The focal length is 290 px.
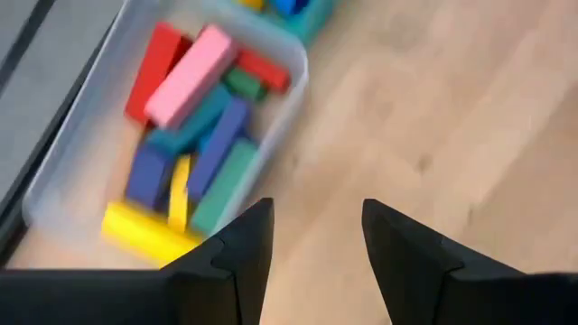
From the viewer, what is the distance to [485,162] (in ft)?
0.71

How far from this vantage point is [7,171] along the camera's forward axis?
0.861 feet

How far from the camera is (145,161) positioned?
0.20m

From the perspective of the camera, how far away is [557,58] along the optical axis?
8.24 inches

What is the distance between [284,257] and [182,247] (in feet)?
0.26

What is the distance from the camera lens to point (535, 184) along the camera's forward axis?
0.21m

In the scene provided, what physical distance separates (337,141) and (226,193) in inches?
3.68

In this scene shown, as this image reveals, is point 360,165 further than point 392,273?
Yes

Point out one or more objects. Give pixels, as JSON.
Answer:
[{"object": "clear bin", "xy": [81, 154]}]

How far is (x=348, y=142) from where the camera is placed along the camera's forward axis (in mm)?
228

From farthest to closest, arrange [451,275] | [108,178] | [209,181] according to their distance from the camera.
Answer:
[108,178], [209,181], [451,275]

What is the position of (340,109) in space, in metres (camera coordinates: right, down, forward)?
(0.038, -0.043, 0.229)

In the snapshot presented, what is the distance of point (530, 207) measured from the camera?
0.695 ft

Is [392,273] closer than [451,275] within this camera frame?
No

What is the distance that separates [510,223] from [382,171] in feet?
0.33

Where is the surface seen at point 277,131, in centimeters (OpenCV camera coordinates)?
(-1.1, -2.7, 23.2)

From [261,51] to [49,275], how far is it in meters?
0.19

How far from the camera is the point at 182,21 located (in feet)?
0.78
